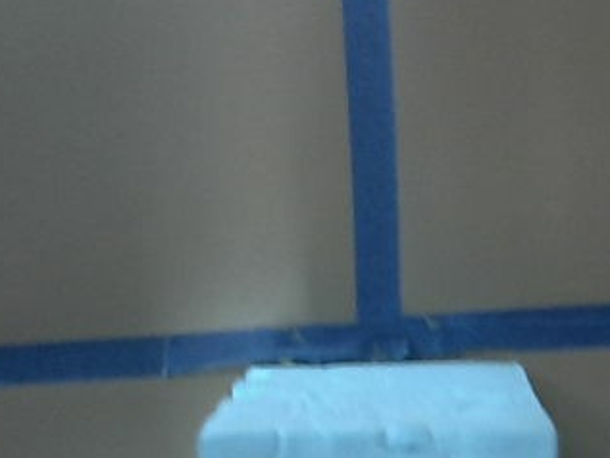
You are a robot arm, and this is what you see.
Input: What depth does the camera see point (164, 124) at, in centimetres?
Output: 20.5
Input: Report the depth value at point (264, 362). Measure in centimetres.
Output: 20.5
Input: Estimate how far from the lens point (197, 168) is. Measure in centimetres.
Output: 20.5
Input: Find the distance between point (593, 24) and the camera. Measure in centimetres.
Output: 19.2
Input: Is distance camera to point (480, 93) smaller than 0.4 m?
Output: Yep.
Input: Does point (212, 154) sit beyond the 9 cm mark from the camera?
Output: Yep.
